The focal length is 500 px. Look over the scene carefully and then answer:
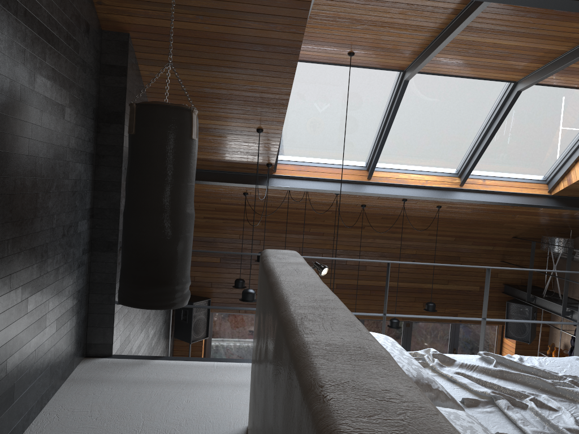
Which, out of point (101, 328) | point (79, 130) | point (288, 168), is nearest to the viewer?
point (79, 130)

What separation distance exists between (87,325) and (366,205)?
4687 mm

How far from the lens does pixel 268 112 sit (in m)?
5.11

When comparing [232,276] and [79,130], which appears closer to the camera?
[79,130]

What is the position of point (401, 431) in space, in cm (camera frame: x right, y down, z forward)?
(17, 33, 77)

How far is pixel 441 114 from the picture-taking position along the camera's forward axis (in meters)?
6.17

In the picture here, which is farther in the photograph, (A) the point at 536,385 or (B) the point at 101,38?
(B) the point at 101,38

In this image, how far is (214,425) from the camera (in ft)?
10.1

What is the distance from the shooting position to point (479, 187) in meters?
6.96

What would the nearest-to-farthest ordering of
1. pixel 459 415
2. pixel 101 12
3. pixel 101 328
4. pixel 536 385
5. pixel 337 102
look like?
pixel 459 415 → pixel 536 385 → pixel 101 12 → pixel 101 328 → pixel 337 102

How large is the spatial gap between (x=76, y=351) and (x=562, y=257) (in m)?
8.13

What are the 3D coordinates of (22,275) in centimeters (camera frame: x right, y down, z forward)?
(-142, 32, 267)

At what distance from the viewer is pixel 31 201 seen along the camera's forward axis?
8.93 ft

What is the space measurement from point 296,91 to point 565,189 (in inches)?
156

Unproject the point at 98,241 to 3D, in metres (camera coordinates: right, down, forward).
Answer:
(-1.55, 0.20, 4.06)

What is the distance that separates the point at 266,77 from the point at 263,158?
1728 millimetres

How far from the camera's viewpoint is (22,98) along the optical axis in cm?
252

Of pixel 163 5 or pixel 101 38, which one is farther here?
pixel 101 38

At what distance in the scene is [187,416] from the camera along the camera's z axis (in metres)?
3.16

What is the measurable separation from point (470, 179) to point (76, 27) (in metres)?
5.43

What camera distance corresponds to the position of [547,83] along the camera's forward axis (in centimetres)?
566

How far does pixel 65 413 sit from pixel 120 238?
1.46m

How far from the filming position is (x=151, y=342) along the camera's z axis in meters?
6.18
